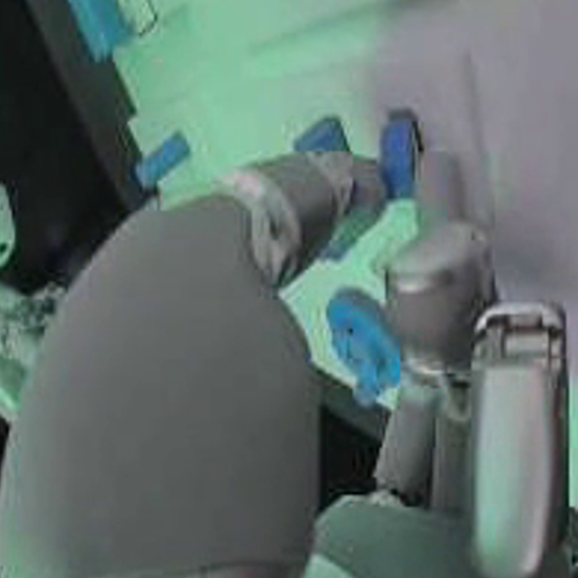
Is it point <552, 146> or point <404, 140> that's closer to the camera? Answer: Point <552, 146>.
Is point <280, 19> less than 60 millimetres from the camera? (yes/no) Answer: No.
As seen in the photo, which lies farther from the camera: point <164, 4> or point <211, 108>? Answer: Point <211, 108>.
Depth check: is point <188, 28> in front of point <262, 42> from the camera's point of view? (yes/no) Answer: No.
